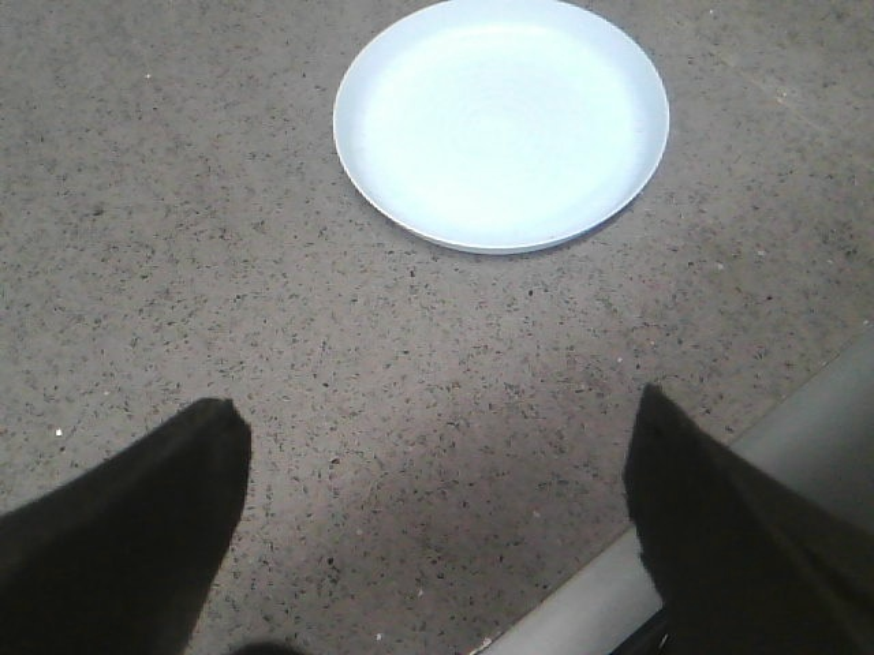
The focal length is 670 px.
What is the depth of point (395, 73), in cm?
40.2
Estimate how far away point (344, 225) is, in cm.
36.3
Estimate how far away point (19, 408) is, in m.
0.323
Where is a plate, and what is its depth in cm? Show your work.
Pixel: (501, 123)
Edge pixels: (333, 126), (668, 126)
Size in pixels = 668 - 333 = 335 px
Real size ~ 18.1 cm
Depth = focal length * real size / size in pixels = 670 * 18.1 / 335 = 36.2 cm
